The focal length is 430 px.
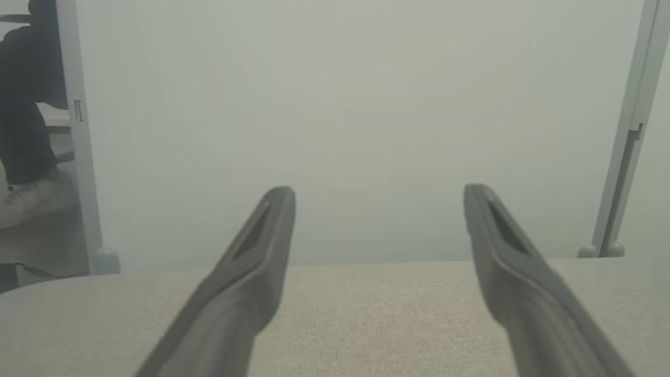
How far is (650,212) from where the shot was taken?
0.860m

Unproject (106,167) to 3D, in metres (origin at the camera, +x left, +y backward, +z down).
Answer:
(0.414, -0.820, -0.039)

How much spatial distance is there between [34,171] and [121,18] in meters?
1.197

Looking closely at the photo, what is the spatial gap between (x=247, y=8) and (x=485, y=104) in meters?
0.466

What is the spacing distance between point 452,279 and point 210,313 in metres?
0.445

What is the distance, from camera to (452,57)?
0.759 meters

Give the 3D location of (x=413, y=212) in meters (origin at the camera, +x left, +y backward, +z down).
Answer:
(-0.159, -0.848, 0.050)

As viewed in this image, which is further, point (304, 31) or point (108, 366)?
point (304, 31)

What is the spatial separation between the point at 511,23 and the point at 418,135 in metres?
0.270

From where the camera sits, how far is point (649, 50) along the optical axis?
762mm

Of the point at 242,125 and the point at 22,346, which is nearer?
the point at 22,346

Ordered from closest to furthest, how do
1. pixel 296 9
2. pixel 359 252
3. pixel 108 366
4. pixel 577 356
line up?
pixel 577 356, pixel 108 366, pixel 296 9, pixel 359 252

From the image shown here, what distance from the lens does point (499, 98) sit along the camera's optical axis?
0.783 meters

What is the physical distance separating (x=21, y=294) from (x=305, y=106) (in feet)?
1.600

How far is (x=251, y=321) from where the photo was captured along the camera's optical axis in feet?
0.260

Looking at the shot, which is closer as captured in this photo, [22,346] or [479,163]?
[22,346]

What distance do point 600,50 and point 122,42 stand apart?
0.881 meters

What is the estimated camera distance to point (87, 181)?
2.702 ft

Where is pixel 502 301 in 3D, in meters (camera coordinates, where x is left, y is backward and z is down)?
(-0.032, -0.080, 0.022)

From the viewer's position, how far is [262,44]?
0.751m

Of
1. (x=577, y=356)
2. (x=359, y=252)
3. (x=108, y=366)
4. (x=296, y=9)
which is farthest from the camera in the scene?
(x=359, y=252)

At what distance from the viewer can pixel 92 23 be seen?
746 mm

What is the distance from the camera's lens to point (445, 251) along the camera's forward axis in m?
0.863
